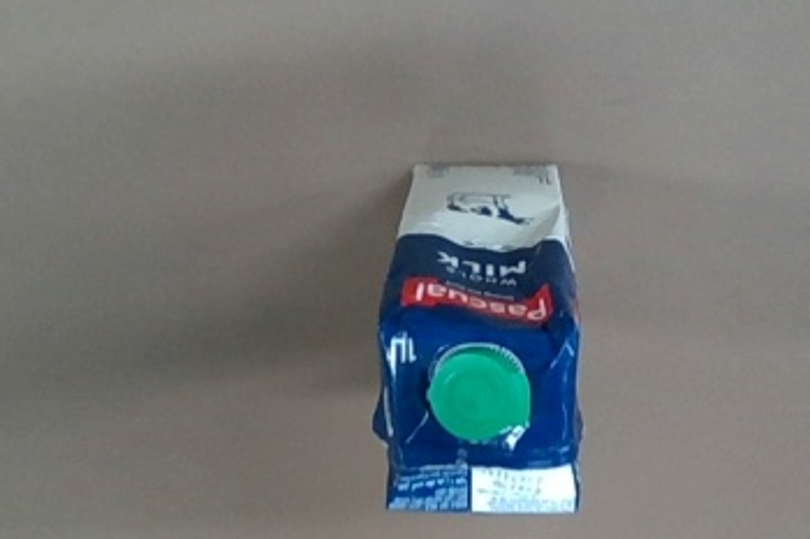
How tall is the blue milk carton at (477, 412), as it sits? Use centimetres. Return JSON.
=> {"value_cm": 20.2}
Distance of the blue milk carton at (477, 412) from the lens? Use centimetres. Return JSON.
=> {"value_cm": 30.4}
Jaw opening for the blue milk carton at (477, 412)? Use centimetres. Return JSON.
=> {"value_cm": 6.8}
